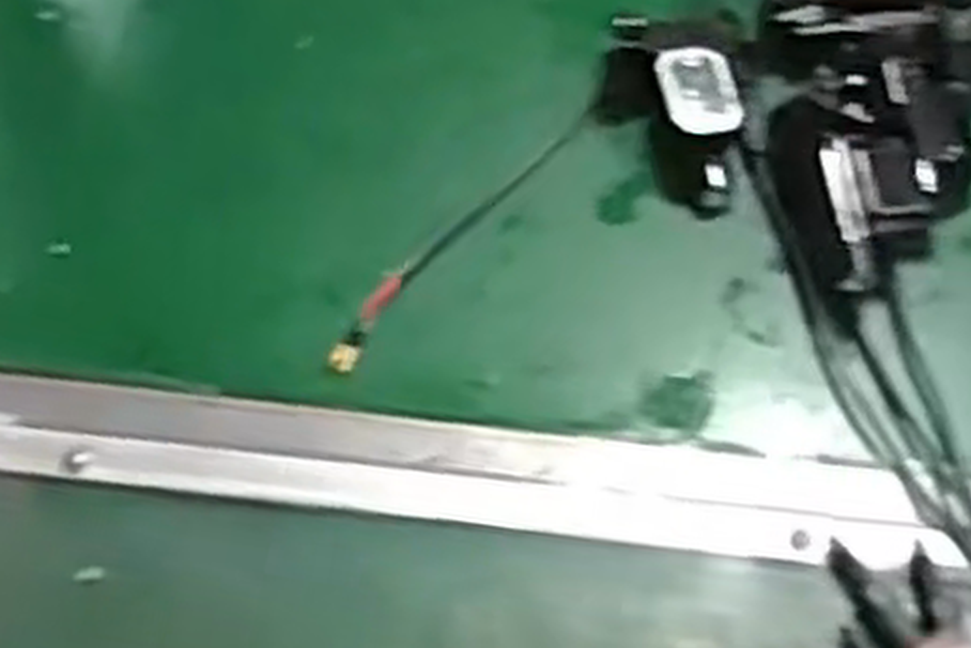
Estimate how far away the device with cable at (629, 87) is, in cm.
57.5
